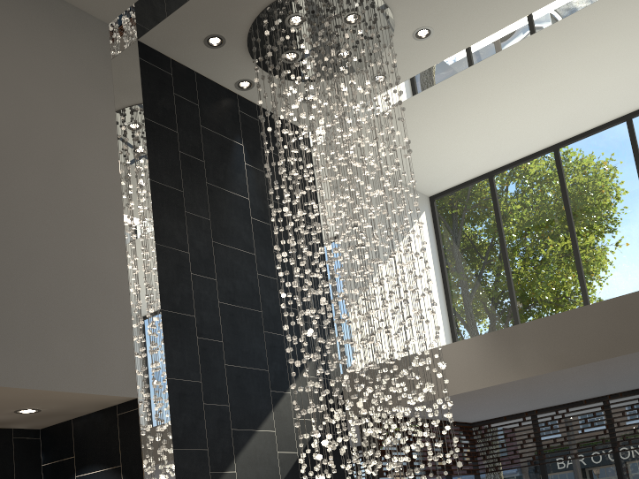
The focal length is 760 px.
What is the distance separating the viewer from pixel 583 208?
366 inches

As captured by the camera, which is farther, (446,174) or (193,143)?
(446,174)

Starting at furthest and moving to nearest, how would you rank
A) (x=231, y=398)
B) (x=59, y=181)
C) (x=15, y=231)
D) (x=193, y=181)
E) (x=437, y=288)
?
(x=437, y=288) → (x=193, y=181) → (x=231, y=398) → (x=59, y=181) → (x=15, y=231)

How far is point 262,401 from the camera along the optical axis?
21.6 feet

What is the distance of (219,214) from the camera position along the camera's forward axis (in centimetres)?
700

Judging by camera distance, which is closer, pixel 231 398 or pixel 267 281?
pixel 231 398

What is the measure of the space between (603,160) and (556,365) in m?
3.55

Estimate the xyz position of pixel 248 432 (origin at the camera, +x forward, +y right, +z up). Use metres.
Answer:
(6.32, -0.60, -1.63)

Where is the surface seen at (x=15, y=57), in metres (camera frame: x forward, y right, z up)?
(5.78, -2.17, 1.27)

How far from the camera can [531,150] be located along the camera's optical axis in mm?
9776

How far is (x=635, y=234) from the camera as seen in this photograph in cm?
883

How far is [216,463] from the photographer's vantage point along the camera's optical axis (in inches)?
233

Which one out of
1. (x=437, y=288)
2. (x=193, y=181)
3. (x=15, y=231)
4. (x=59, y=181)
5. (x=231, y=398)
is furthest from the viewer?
(x=437, y=288)

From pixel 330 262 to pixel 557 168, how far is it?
417cm

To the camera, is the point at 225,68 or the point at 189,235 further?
the point at 225,68

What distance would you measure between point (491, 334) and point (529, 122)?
3080 mm

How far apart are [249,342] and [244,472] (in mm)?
1183

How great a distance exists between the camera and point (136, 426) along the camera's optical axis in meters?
5.47

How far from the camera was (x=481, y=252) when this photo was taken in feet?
32.7

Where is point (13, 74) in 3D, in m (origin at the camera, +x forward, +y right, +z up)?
(5.71, -2.17, 1.14)

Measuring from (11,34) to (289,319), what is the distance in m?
3.26

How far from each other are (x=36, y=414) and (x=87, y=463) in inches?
21.6

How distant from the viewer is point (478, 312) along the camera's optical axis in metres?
9.79
